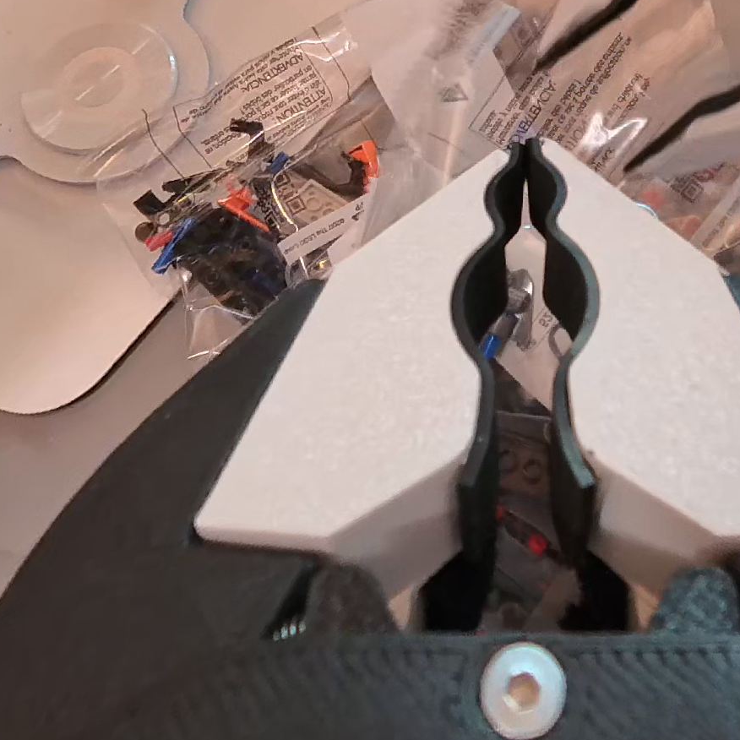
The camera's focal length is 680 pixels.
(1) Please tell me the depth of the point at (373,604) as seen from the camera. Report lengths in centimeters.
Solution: 6.5 centimeters
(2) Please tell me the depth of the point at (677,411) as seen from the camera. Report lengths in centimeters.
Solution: 7.2 centimeters
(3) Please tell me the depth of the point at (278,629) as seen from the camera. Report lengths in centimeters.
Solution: 6.7 centimeters
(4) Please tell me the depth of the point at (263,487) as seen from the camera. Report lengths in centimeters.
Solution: 7.6 centimeters
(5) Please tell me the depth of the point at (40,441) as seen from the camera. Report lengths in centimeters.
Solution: 28.7 centimeters
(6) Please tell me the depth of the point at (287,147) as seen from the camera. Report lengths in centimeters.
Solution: 26.2 centimeters
